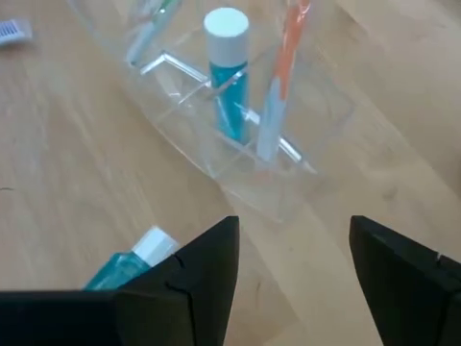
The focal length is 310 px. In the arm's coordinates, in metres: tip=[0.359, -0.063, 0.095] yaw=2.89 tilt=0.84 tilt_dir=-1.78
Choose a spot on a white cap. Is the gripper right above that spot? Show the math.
White cap: pixel (227, 38)
Spot straight below the gripper: (288, 275)
Offset right in the image ~ -0.028 m
Offset up in the image ~ 0.093 m
Image right, in the arm's axes = (cos(yaw), sin(yaw)) = (cos(2.89), sin(2.89)) = (-0.969, 0.249)
Image up, in the arm's axes = (-sin(yaw), cos(yaw)) = (-0.249, -0.969)
Move = offset right * image right + offset up * image up = -0.028 * (-0.969, 0.249) + 0.093 * (-0.249, -0.969) = (0.004, -0.097) m
Goal = tip + move = (0.359, -0.063) + (0.004, -0.097) = (0.363, -0.160) m
Distance to move = sqrt(0.004**2 + (-0.097)**2) = 0.097 m
Lined up (within 0.02 m)? 0.097 >= 0.02, so no
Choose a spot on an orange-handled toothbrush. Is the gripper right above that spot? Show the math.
Orange-handled toothbrush: pixel (278, 96)
Spot straight below the gripper: (288, 275)
Offset right in the image ~ -0.004 m
Offset up in the image ~ 0.084 m
Image right, in the arm's axes = (cos(yaw), sin(yaw)) = (cos(2.89), sin(2.89)) = (-0.969, 0.249)
Image up, in the arm's axes = (-sin(yaw), cos(yaw)) = (-0.249, -0.969)
Move = offset right * image right + offset up * image up = -0.004 * (-0.969, 0.249) + 0.084 * (-0.249, -0.969) = (-0.017, -0.082) m
Goal = tip + move = (0.359, -0.063) + (-0.017, -0.082) = (0.342, -0.145) m
Distance to move = sqrt((-0.017)**2 + (-0.082)**2) = 0.084 m
Lined up (within 0.02 m)? 0.084 >= 0.02, so no
